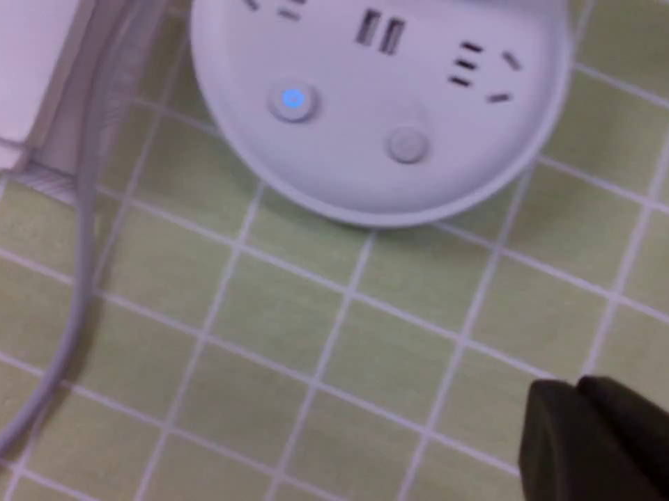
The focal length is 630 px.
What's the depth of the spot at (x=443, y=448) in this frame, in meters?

0.248 meters

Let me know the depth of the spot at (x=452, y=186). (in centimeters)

21.9 centimeters

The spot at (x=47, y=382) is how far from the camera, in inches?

9.8 inches

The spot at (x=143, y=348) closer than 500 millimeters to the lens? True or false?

true

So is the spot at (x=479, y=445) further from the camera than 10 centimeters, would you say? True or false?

true

